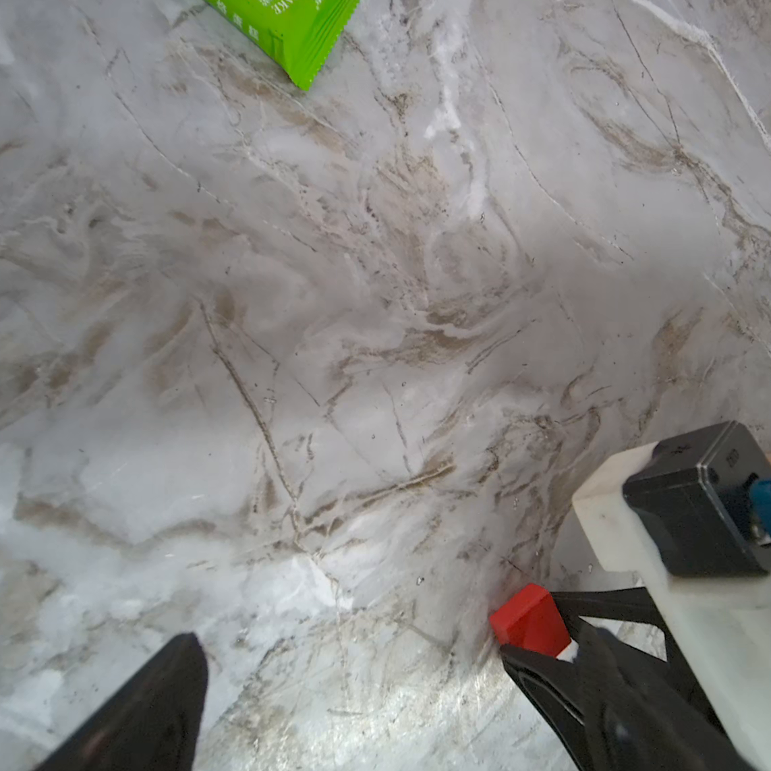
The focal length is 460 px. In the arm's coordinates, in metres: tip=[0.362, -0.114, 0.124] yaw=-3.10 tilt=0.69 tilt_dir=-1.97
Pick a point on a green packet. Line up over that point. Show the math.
Green packet: at (291, 14)
Spot straight below the gripper: (300, 564)
Error right in the picture ~ -0.014 m
Error up in the picture ~ 0.232 m
Picture right, in the arm's axes = (cos(yaw), sin(yaw)) = (cos(-3.10), sin(-3.10)) = (-0.999, -0.042)
Picture up, in the arm's axes = (-sin(yaw), cos(yaw)) = (0.042, -0.999)
Move = error right * picture right + error up * picture up = -0.014 * (-0.999, -0.042) + 0.232 * (0.042, -0.999) = (0.024, -0.231) m
New position = tip + move = (0.362, -0.114) + (0.024, -0.231) = (0.386, -0.345) m
Distance to move = sqrt(0.024**2 + (-0.231)**2) = 0.232 m
Already lined up (within 0.02 m)? 0.232 >= 0.02, so no
